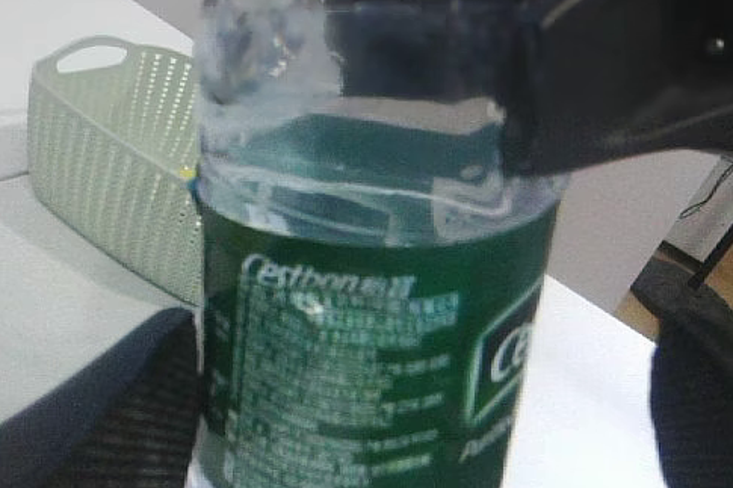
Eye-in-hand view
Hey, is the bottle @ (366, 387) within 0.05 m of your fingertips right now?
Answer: Yes.
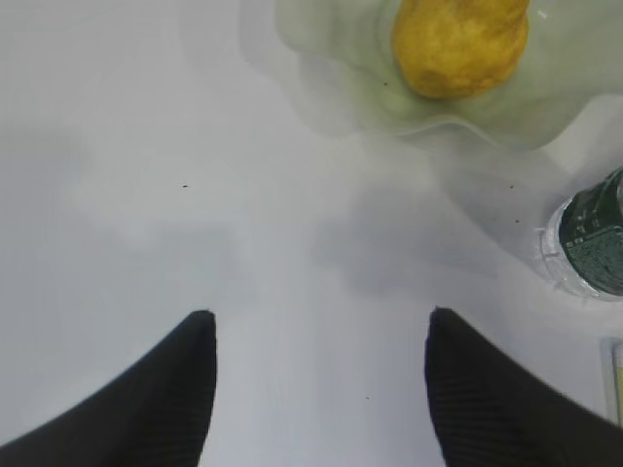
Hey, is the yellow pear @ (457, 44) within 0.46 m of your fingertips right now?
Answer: Yes.
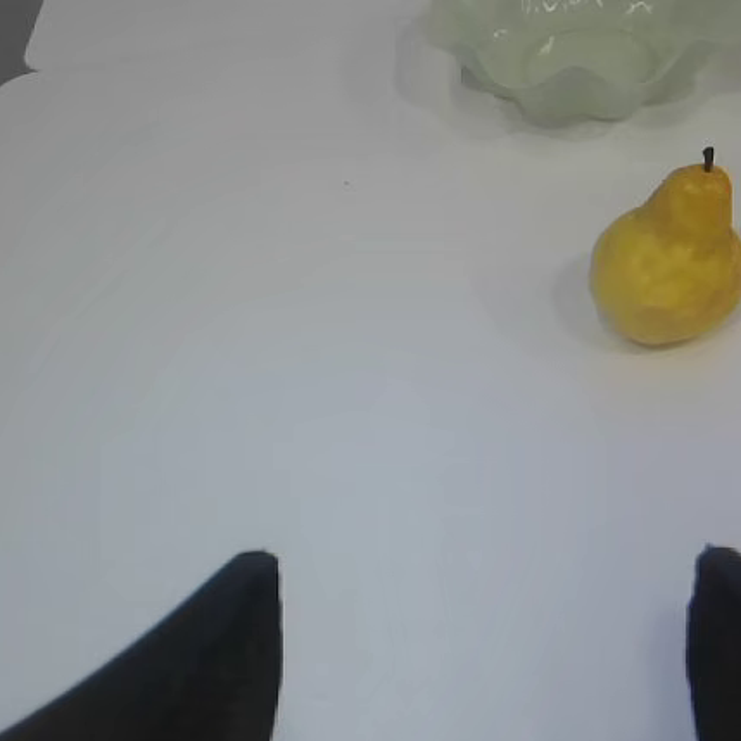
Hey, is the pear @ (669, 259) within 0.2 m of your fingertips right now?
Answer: No.
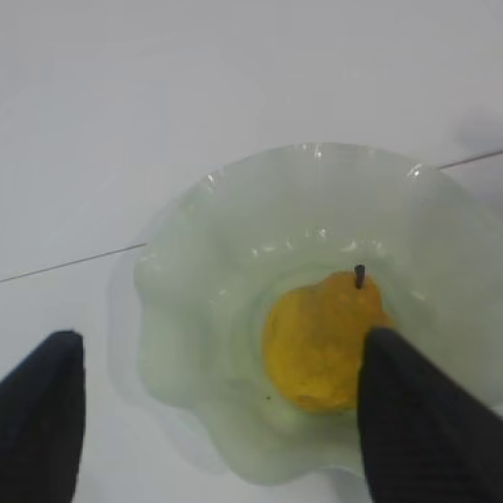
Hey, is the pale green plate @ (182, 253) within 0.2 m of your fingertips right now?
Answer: No.
